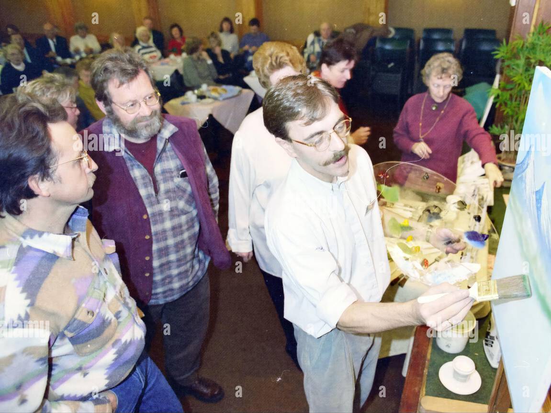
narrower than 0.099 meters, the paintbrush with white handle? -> yes
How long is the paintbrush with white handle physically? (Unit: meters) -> 0.26 meters
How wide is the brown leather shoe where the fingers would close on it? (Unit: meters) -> 0.09 meters
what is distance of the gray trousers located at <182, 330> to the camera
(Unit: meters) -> 2.09 meters
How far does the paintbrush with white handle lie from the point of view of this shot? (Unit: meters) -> 1.28 meters
